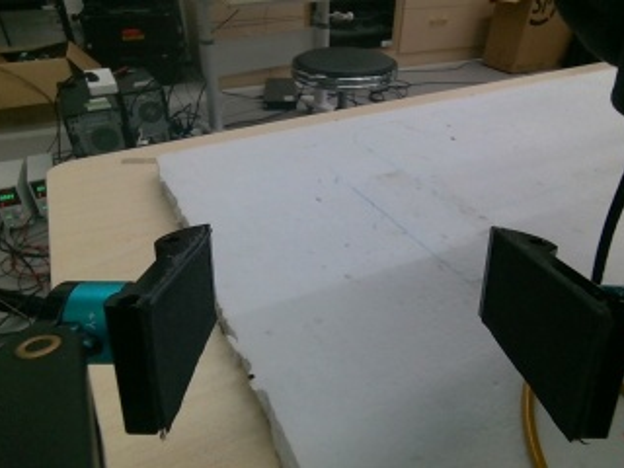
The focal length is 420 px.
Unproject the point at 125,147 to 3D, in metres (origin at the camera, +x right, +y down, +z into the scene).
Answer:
(-0.624, -0.291, 1.410)

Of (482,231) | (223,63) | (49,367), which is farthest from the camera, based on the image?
(223,63)

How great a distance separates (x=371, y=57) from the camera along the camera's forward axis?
4.315ft

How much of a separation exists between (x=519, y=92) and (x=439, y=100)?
0.370ft

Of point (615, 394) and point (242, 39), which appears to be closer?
point (615, 394)

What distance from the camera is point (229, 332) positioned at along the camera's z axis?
22.9cm

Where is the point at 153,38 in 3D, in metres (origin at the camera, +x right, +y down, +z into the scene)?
(-0.993, -1.225, 2.623)

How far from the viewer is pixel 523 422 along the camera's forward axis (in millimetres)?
182

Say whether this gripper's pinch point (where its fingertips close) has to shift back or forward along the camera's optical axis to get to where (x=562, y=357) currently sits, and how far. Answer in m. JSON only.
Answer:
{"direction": "back", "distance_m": 0.035}

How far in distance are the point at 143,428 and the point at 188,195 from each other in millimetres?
279

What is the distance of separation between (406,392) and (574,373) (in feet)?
0.428

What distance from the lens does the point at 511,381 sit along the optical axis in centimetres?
20.2

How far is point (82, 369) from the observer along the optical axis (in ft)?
0.194

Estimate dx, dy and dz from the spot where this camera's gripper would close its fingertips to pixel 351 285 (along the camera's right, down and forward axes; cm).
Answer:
(1.5, 2.3, 14.1)

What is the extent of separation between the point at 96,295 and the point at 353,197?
0.887 ft

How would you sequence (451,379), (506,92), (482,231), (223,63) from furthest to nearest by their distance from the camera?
(223,63)
(506,92)
(482,231)
(451,379)

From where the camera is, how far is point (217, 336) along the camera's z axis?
23.8 centimetres

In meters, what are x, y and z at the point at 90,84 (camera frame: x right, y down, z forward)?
(-0.747, -0.504, 1.415)

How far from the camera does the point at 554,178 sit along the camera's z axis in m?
0.362

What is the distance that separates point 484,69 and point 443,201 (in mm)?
3106

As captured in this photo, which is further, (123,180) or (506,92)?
(506,92)

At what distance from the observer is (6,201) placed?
1375 mm

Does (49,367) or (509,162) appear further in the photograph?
(509,162)

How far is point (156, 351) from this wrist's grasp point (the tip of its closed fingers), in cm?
5.6

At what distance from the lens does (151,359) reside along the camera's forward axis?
0.070m

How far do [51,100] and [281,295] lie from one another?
241.1 cm

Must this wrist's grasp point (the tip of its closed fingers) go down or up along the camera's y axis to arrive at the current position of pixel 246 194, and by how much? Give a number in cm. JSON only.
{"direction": "up", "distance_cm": 4.0}
